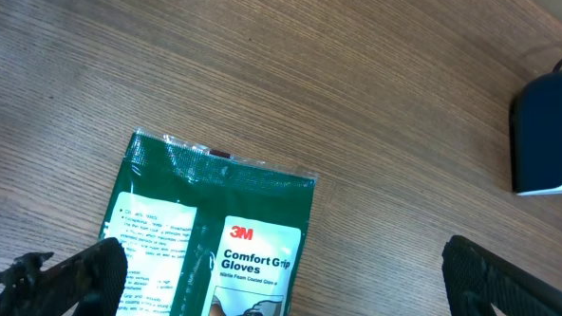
**Question:** Whether the package near (206, 217) is to the gripper's right. Write 1 for yes and 0 for no.
**Answer:** 0

**Question:** If I'm looking through this camera, how far away is the package near (206, 217)?
**Answer:** 0.210 m

